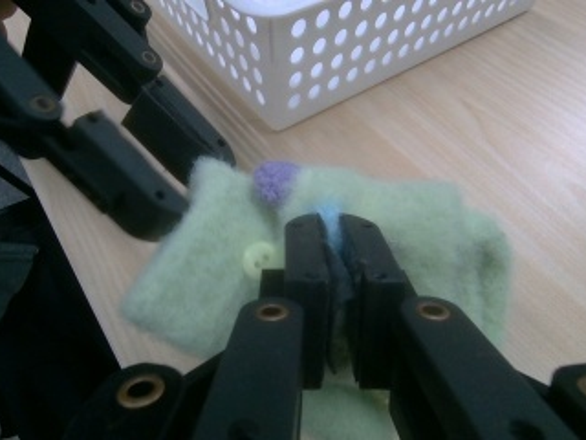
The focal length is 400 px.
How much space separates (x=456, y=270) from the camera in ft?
0.313

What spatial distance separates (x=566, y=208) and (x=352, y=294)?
8.12 inches

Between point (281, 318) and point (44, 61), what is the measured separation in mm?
145

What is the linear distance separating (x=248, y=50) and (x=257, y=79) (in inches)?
0.66

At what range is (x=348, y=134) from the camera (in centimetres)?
25.2

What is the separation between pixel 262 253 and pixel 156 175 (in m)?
0.042

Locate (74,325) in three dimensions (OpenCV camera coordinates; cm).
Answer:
(-14.6, 7.0, 26.3)

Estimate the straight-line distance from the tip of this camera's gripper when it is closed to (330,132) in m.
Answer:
0.155

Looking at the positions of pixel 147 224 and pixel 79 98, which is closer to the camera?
pixel 147 224

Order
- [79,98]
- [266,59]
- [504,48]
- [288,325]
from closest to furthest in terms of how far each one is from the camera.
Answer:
[288,325] → [266,59] → [79,98] → [504,48]

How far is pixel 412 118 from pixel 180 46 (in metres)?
0.180

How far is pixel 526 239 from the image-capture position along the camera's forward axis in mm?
213

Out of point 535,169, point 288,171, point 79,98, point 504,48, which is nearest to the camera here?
point 288,171

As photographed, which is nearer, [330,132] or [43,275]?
[330,132]

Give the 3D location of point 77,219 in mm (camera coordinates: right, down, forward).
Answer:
(-116, 0, 214)

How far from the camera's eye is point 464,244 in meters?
0.097

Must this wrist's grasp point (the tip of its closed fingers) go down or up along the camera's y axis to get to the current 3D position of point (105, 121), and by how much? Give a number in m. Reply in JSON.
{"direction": "up", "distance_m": 0.034}

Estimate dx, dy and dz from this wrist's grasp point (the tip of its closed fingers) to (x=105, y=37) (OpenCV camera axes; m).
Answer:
(-0.070, -0.067, 0.019)

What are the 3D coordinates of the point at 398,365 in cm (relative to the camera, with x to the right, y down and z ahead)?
(1.9, 2.6, 7.1)

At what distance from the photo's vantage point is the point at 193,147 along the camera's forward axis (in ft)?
0.410

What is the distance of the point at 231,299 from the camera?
9.6 cm

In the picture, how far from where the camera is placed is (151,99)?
0.128m

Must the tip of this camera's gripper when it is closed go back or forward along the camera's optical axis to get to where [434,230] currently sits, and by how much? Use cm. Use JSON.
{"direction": "back", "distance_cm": 1.8}

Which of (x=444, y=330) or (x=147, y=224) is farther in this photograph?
(x=147, y=224)

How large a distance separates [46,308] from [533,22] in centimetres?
42.9

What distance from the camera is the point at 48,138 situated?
10.5 centimetres

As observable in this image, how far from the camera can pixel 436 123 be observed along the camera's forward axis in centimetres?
26.0
